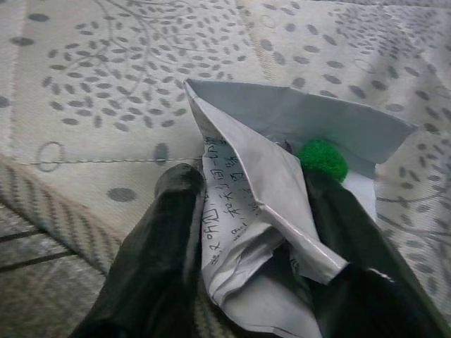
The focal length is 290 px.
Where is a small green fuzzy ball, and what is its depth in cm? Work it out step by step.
Location: (318, 155)
Endpoints: (301, 149), (347, 167)
Apparent size = sqrt((347 - 301)^2 + (167 - 149)^2) = 49 px
Real size ≈ 1.9 cm
Distance = focal length * real size / apparent size = 290 * 1.9 / 49 = 11.2 cm
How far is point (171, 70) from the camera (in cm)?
11.8
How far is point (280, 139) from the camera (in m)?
0.121
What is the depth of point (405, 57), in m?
0.145
